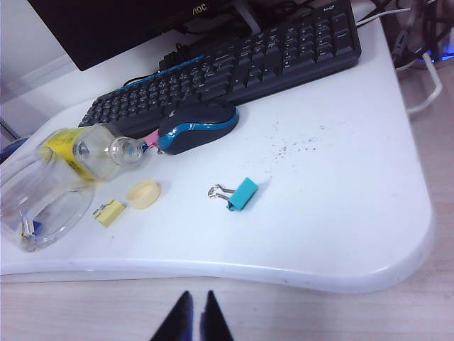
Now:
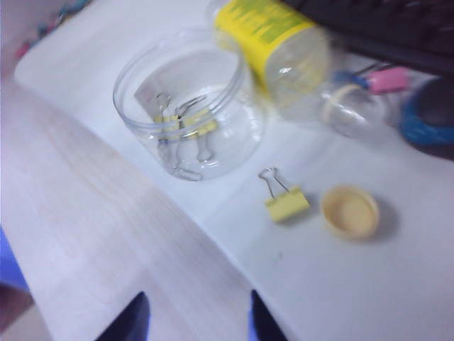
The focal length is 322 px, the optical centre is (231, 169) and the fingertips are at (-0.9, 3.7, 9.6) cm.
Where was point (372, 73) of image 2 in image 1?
[144, 138]
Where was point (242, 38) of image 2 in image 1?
[58, 148]
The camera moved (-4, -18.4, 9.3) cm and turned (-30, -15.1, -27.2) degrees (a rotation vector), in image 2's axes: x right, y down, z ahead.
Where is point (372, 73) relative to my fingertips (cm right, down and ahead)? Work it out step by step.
In image 1: (144, 138)
Lens distortion: small
Corrected for the turn = (144, 138) rotated by (30, 15.1, 27.2) degrees = (294, -77)
Parallax in y = -77 − 73 = -150 px
Pixels from centre = -77 − 169 = -246 px
Depth = (focal length × move down − pixels from centre × move ahead) ÷ parallax = (322 × (-18.4) − (-246) × 9.3) ÷ (-150) = (-5924.8 − (-2287.8)) ÷ (-150) = -3637 ÷ (-150) = 24.2 cm
Right of the camera = (x − centre x) × depth ÷ focal length = (372 − 231) × 24.2 ÷ 322 = 10.6 cm
Down from the camera = (y − centre y) × depth ÷ focal length = (73 − 169) × 24.2 ÷ 322 = -7.2 cm
Offset = (right, down, depth) − fingertips = (10.6, -7.2, 24.2) − (-0.9, 3.7, 9.6) = (11.5, -10.9, 14.6) cm
Between the fingers? no
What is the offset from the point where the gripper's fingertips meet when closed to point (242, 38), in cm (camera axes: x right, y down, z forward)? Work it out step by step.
In image 1: (58, 148)
Lens distortion: small
Corrected for the turn = (58, 148) rotated by (30, 15.1, 27.2) degrees = (201, -103)
Parallax in y = -103 − 38 = -141 px
Pixels from centre = -103 − 169 = -272 px
Depth = (focal length × move down − pixels from centre × move ahead) ÷ parallax = (322 × (-18.4) − (-272) × 9.3) ÷ (-141) = (-5924.8 − (-2529.6)) ÷ (-141) = -3395.2 ÷ (-141) = 24.1 cm
Right of the camera = (x − centre x) × depth ÷ focal length = (242 − 231) × 24.1 ÷ 322 = 0.8 cm
Down from the camera = (y − centre y) × depth ÷ focal length = (38 − 169) × 24.1 ÷ 322 = -9.8 cm
Offset = (right, down, depth) − fingertips = (0.8, -9.8, 24.1) − (-0.9, 3.7, 9.6) = (1.7, -13.5, 14.5) cm
Between the fingers? no
